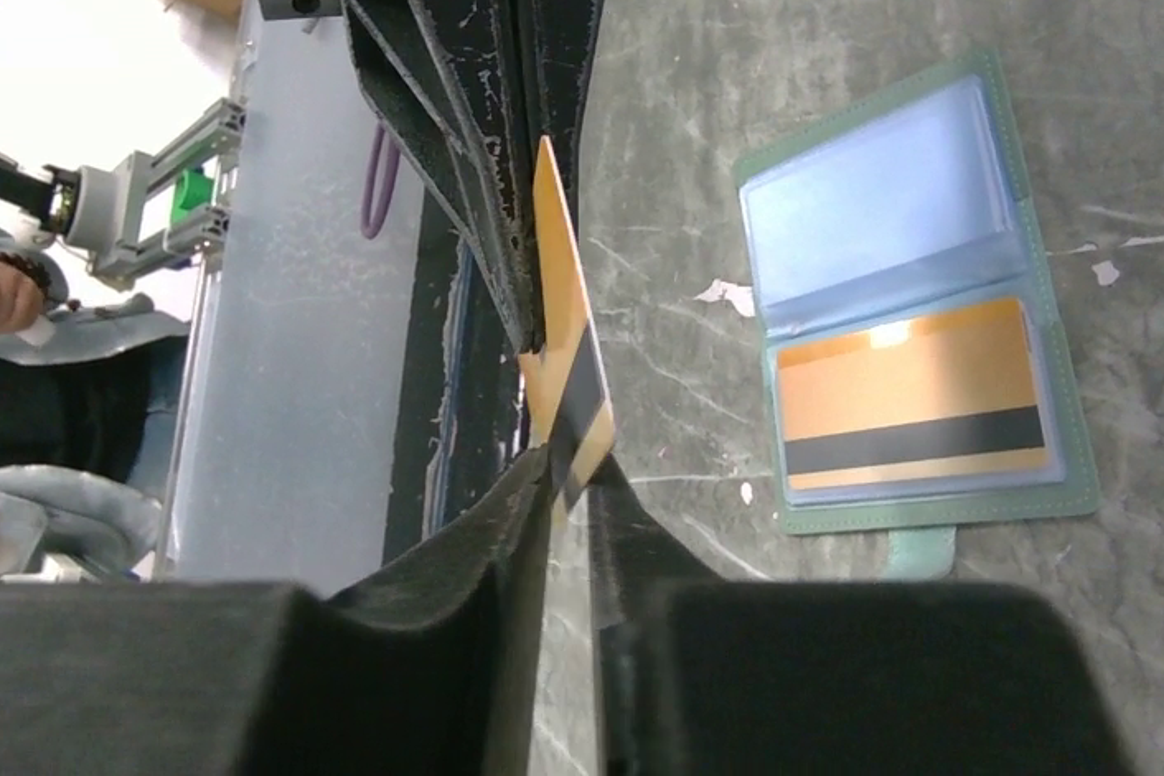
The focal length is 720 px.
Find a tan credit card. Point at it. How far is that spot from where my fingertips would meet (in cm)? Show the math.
Where the fingertips would meet: at (565, 467), depth ≈ 14.9 cm
Tan credit card: at (907, 396), depth ≈ 24.2 cm
Ahead = object depth - fingertip depth = 24.2 - 14.9 = 9.3 cm
Right of the fingertips ≈ 11.2 cm
Down from the fingertips ≈ -1.2 cm
Distance = √(ahead² + right² + down²) = √(9.3² + 11.2² + (-1.2)²) = 14.6 cm
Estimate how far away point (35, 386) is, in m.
0.934
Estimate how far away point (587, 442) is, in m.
0.127
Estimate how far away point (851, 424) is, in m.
0.254
